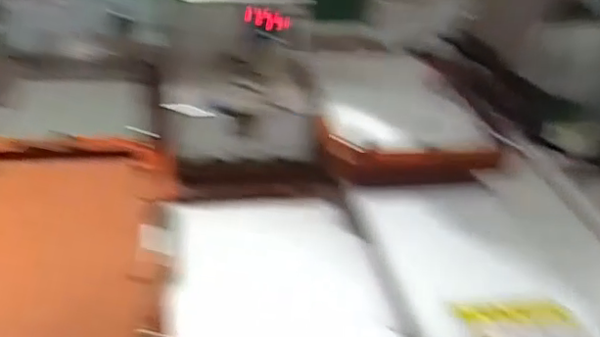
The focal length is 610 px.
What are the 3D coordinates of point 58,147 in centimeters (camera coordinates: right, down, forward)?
(-19.4, -1.6, 47.1)

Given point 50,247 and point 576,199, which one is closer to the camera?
point 50,247

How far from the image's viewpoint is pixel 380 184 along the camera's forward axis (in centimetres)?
52.5

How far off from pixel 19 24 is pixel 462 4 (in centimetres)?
63.2

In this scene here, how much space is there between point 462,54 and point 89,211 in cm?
48.0

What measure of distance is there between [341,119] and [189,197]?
0.149 metres

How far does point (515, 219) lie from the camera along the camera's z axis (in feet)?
1.765

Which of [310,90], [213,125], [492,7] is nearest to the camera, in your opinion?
[213,125]

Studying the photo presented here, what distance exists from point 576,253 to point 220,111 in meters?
0.309

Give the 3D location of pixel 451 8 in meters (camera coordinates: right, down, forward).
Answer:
(0.173, -0.185, 0.718)

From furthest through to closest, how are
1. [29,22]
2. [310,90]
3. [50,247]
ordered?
1. [29,22]
2. [310,90]
3. [50,247]

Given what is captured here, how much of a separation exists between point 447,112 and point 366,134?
0.245 ft

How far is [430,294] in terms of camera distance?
0.467 m

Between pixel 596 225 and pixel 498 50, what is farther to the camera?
pixel 498 50

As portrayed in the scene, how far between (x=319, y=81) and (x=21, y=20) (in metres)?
0.551

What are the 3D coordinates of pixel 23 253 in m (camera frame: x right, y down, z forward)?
(-0.188, 0.058, 0.402)

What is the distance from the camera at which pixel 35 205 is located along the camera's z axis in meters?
0.432

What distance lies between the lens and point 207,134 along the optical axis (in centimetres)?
51.8

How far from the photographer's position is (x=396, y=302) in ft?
1.522

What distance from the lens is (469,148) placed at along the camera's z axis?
0.535 m

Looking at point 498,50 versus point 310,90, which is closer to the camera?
point 310,90

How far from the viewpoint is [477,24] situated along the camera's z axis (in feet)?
2.354

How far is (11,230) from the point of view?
410 millimetres
